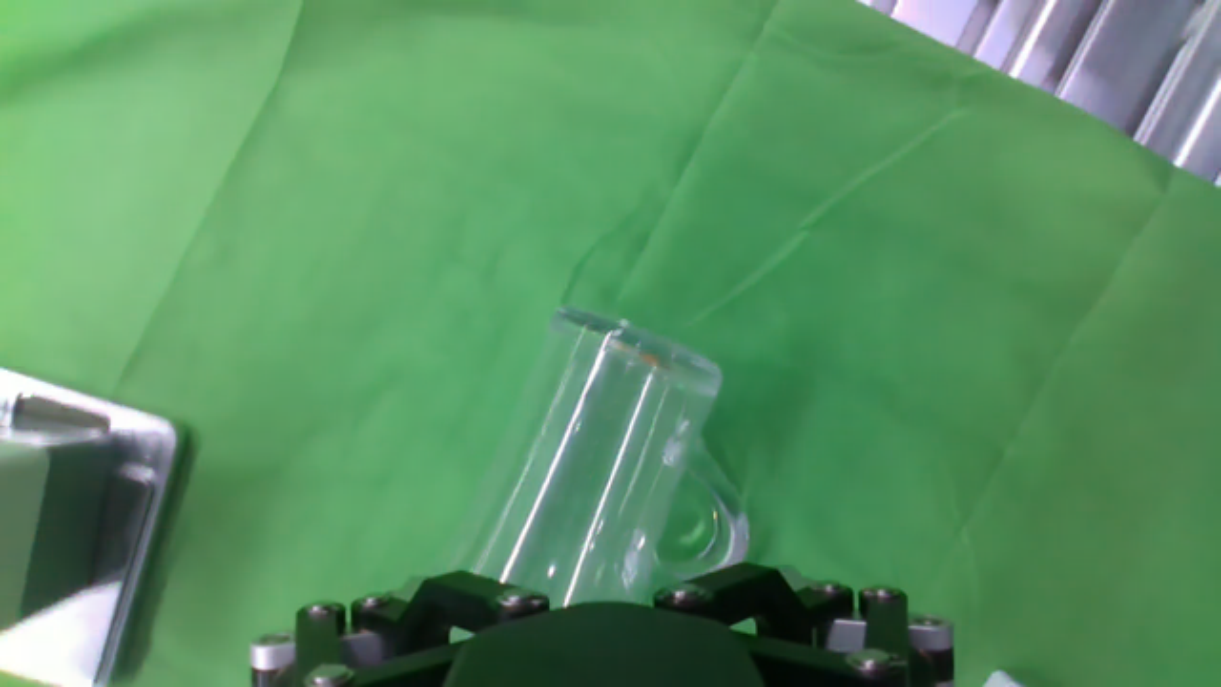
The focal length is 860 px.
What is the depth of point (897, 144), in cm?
37.0
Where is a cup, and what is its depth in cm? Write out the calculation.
Location: (607, 521)
Opposite edges: (509, 431), (746, 526)
Size in the image = sqrt((746 - 509)^2 + (526 - 431)^2) = 255 px
Physical size: about 11.3 cm
Distance from the camera = focal length * physical size / size in the image = 860 * 11.3 / 255 = 38.1 cm
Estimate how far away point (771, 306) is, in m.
0.376
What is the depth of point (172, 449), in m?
0.380
